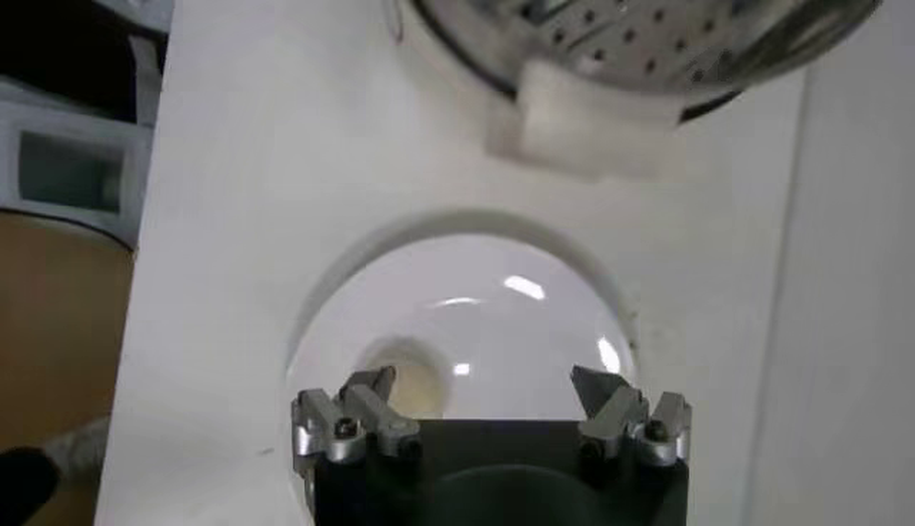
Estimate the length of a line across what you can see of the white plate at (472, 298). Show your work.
True span ≈ 26.1 cm
Edge pixels: (309, 326), (619, 326)
Span in the image = 619 - 309 = 310 px
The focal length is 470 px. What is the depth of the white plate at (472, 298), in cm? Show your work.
Distance from the camera = focal length · true span / span in the image = 470 · 26.1 / 310 = 39.6 cm
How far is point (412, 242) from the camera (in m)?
0.406
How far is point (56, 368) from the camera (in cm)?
83.6
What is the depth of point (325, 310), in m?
0.375
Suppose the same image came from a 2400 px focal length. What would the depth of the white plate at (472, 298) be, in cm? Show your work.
Distance from the camera = focal length · true span / span in the image = 2400 · 26.1 / 310 = 202.1 cm
